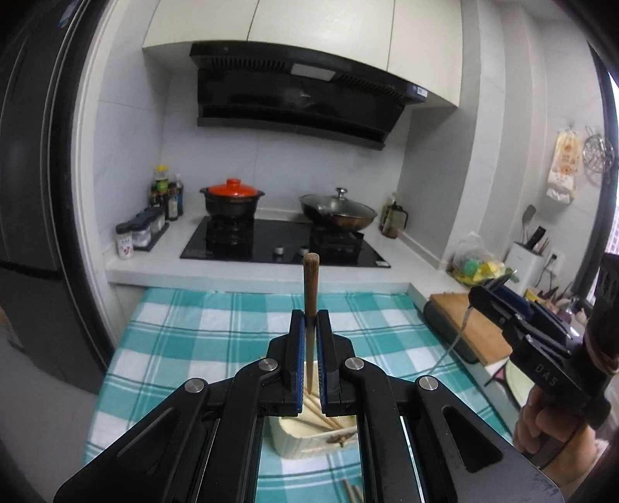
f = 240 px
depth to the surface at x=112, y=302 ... 56.1 cm.
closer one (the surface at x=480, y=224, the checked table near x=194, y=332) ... The checked table near x=194, y=332.
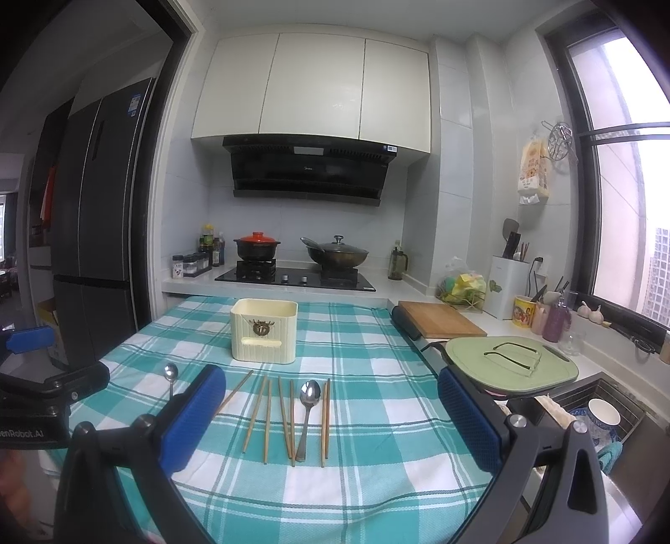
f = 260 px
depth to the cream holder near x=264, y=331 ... 56.2 cm.
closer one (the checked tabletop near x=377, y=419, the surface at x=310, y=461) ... The surface at x=310, y=461.
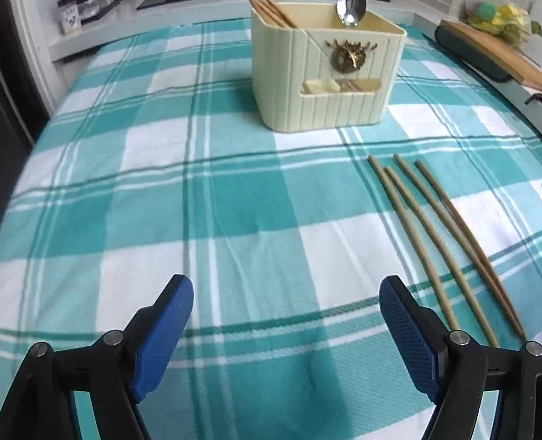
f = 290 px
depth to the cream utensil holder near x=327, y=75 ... 25.5 cm.
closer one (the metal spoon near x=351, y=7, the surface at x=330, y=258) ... The surface at x=330, y=258.
